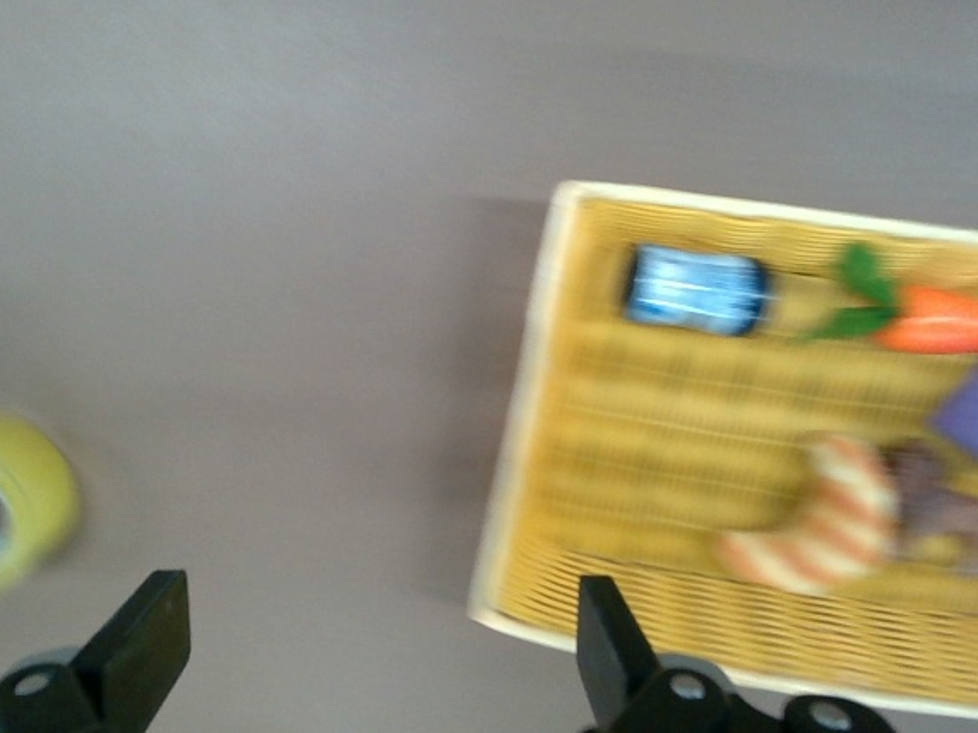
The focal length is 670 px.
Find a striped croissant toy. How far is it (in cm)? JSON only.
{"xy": [838, 538], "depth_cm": 42.1}
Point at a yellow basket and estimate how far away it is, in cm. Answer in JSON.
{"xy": [653, 440], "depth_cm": 44.8}
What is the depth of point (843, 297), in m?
0.418
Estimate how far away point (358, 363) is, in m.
0.450
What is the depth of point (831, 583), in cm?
42.4
